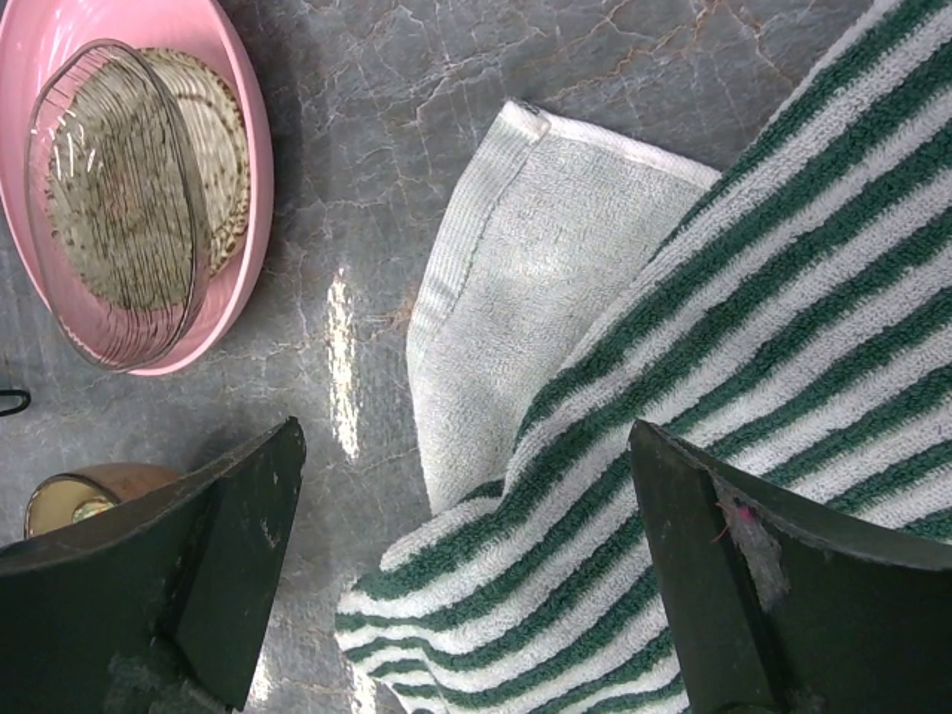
- Is the pink shallow dish @ (x=40, y=30) over to the left of my hand? Write 1 for yes and 0 for no.
- 1
- Moving 300 mm along the pointing direction, do the gripper's fingertips overshoot the pink shallow dish @ (x=40, y=30)? Write 1 for yes and 0 for no.
- 1
- With the striped cloth @ (x=781, y=333) as the goal, is the required motion of the pink shallow dish @ (x=40, y=30) to the left or to the right in the image?
- Right.
- With respect to the striped cloth @ (x=781, y=333), where is the pink shallow dish @ (x=40, y=30) in depth from the camera: closer or farther?
- Farther.
- Say whether the pink shallow dish @ (x=40, y=30) appears up or down from the striped cloth @ (x=781, y=333) in the image.
- Up.
